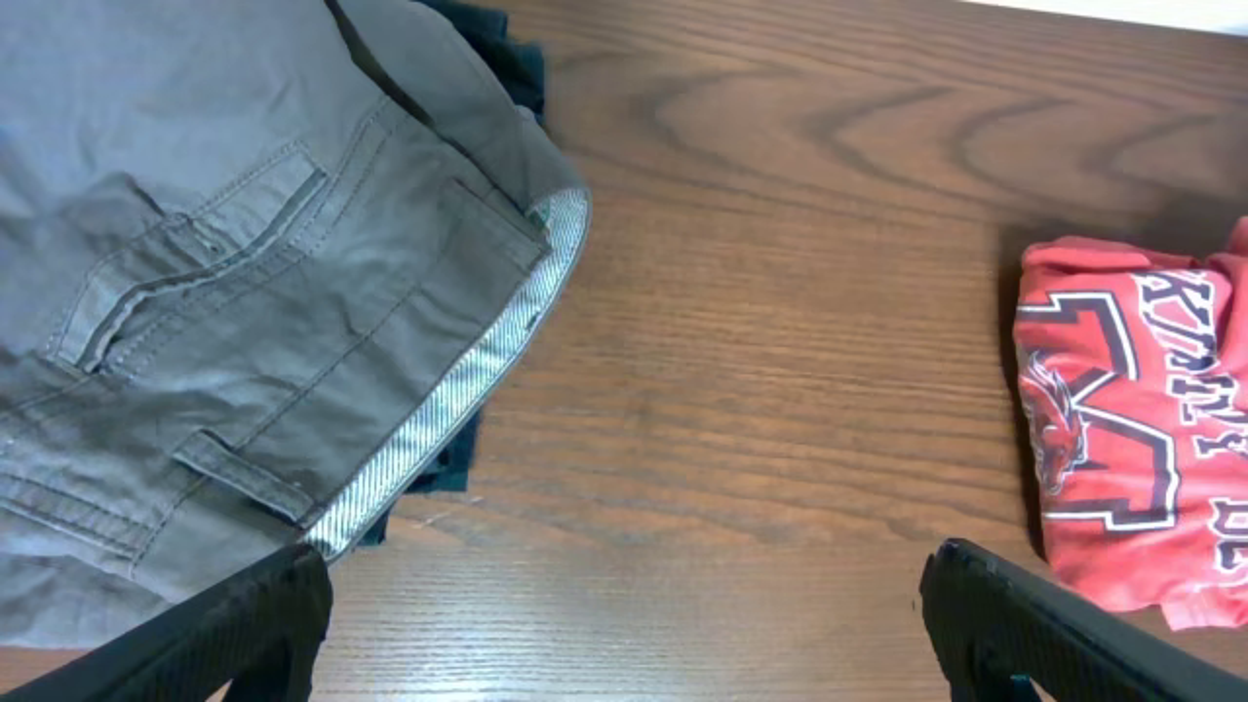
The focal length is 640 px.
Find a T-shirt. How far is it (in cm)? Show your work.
Position in the image: (1133, 312)
Edge pixels: (1131, 246), (1131, 609)
Apparent size = 609 - 246 = 363 px
Real size ≈ 19.0 cm
Depth = focal length × real size / apparent size = 640 × 19.0 / 363 = 33.5 cm
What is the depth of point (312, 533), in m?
0.217
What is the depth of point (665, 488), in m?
0.354
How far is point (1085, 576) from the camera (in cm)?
33.6
